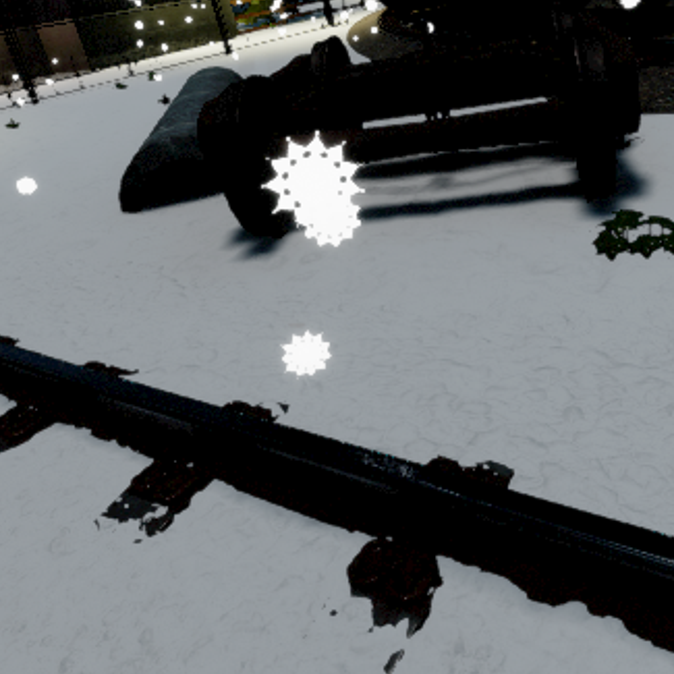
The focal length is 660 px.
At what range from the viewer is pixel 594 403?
2.09m

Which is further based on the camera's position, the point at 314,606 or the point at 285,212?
the point at 285,212

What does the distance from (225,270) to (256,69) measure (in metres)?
10.8

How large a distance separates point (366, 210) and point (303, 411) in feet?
7.57

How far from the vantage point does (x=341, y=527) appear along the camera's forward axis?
6.14 feet

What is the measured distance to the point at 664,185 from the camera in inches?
143

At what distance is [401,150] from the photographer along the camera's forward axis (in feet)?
12.9

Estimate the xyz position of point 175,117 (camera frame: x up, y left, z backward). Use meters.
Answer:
(2.08, 1.47, -6.33)

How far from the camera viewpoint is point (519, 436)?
6.51ft

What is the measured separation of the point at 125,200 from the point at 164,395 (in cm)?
365

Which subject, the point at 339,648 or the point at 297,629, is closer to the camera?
the point at 339,648

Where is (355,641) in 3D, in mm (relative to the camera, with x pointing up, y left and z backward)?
(-645, -58, -1577)

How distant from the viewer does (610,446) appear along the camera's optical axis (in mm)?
1866

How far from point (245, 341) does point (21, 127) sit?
1062 cm

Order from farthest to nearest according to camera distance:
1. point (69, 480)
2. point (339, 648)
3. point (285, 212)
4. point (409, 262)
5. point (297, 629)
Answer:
point (285, 212)
point (409, 262)
point (69, 480)
point (297, 629)
point (339, 648)

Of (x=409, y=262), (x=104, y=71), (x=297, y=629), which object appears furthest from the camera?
(x=104, y=71)

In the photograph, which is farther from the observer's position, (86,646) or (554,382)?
(554,382)

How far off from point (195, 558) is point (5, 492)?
2.83 ft

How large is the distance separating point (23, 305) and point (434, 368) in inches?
99.2

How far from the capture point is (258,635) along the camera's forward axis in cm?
168

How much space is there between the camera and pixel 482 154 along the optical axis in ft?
16.4

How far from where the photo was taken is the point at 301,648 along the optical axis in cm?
162

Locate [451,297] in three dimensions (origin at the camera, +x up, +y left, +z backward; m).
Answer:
(0.19, -0.54, -3.08)
